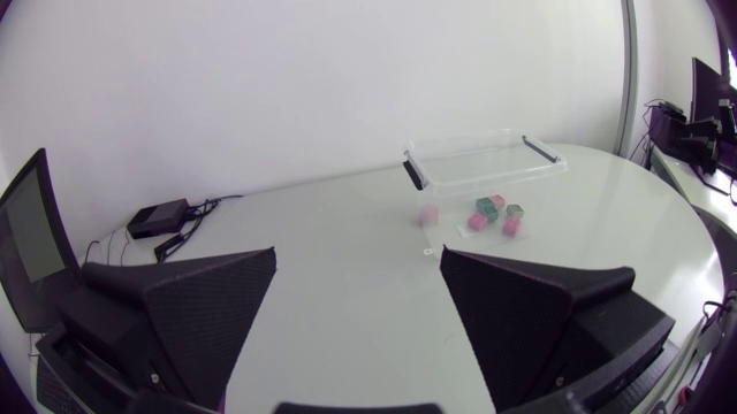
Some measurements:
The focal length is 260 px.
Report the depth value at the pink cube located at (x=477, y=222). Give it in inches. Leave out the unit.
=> 17.1
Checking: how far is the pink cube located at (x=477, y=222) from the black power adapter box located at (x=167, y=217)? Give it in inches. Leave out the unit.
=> 32.1
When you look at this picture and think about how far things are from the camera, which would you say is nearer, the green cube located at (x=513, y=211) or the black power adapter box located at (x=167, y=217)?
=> green cube
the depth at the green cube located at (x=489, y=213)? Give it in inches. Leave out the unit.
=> 16.6
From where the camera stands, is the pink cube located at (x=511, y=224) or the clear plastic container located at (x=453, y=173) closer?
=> pink cube
